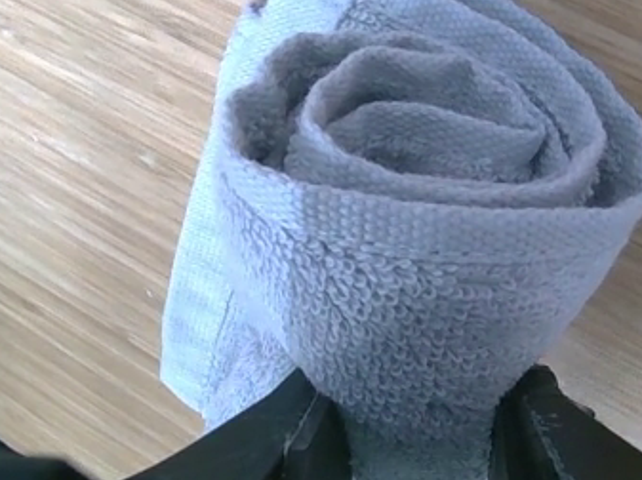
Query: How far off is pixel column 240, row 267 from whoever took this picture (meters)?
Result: The depth is 0.112 meters.
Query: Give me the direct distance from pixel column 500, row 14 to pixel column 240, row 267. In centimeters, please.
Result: roughly 6.0 centimeters
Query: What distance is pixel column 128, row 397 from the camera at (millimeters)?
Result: Approximately 273 millimeters.
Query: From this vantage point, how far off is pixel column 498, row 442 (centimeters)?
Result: I'd say 11.1 centimeters.
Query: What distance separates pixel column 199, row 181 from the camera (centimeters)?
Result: Maybe 18.9 centimeters.
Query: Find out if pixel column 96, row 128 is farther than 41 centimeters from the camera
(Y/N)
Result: N
